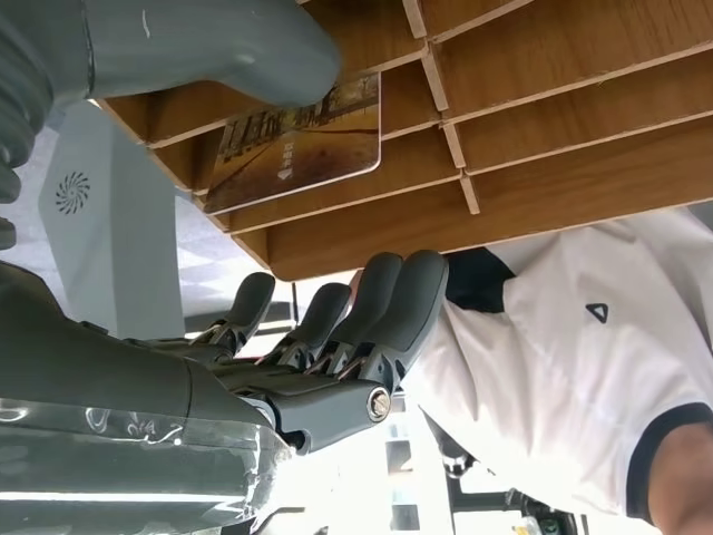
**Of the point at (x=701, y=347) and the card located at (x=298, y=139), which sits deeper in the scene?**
The point at (x=701, y=347)

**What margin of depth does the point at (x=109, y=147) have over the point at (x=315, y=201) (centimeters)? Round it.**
61 centimeters

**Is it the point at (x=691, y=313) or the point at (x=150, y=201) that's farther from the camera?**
The point at (x=150, y=201)

